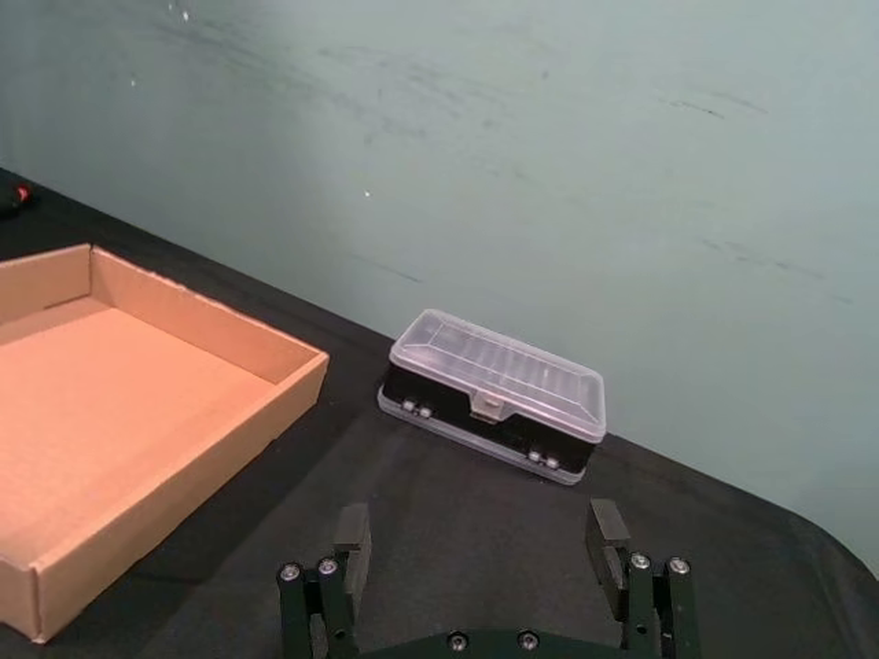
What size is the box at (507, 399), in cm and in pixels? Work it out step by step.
True span ≈ 15.2 cm
Opposite edges: (391, 354), (602, 436)
Span in the image = √((602 − 391)² + (436 − 354)²) = 226 px
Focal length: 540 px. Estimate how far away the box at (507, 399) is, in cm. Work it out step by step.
Distance from the camera = focal length × true span / span in the image = 540 × 15.2 / 226 = 36.3 cm
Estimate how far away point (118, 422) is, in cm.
30.1
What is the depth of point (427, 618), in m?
0.255
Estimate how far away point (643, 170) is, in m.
0.617
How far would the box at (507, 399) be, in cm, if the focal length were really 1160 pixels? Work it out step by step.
Distance from the camera = focal length × true span / span in the image = 1160 × 15.2 / 226 = 78.0 cm
